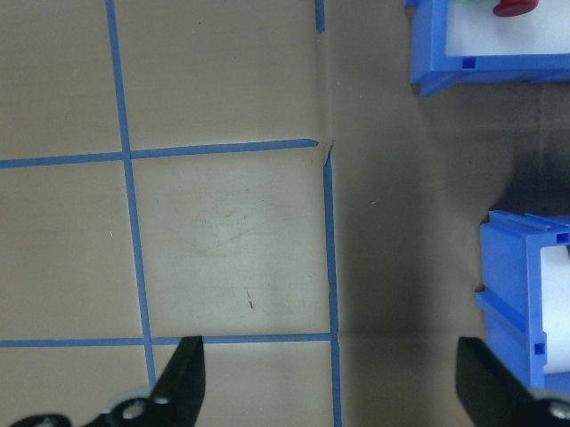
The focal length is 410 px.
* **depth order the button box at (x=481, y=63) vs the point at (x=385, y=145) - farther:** the point at (x=385, y=145)
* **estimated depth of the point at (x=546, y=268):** 17.2 inches
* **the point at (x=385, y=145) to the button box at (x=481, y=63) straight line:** 5.4 inches
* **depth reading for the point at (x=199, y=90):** 17.5 inches
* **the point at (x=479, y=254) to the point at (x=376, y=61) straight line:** 9.2 inches
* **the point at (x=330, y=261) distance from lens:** 18.1 inches
